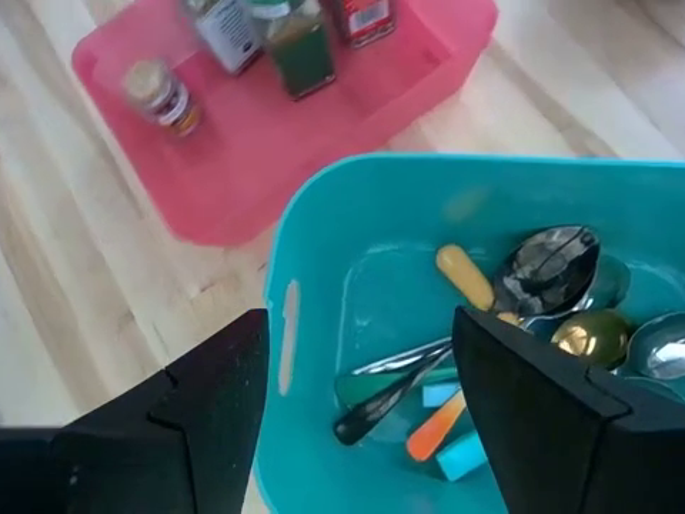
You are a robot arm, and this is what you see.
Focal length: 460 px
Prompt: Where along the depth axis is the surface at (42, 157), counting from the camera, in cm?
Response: The depth is 39.4 centimetres.

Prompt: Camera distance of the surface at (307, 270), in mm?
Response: I'd estimate 268 millimetres.

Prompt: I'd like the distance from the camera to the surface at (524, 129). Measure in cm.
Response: Its depth is about 34.4 centimetres.

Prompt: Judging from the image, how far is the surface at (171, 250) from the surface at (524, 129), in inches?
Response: ~11.2 inches

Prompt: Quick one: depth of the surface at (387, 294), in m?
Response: 0.330 metres, roughly.

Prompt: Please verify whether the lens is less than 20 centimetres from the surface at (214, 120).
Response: No.

